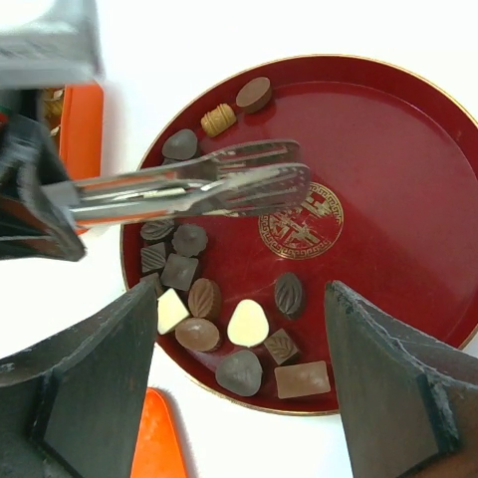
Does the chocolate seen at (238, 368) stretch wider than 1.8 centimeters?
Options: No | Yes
Yes
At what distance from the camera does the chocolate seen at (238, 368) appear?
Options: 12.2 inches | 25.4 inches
12.2 inches
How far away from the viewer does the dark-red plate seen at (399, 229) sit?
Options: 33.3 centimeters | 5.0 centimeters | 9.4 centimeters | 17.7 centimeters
33.3 centimeters
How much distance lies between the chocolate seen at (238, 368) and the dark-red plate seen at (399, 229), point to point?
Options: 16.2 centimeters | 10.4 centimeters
16.2 centimeters
